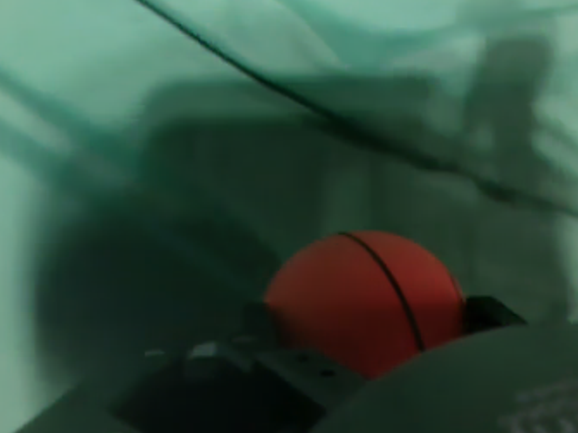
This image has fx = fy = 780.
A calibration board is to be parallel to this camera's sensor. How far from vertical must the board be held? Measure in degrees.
70
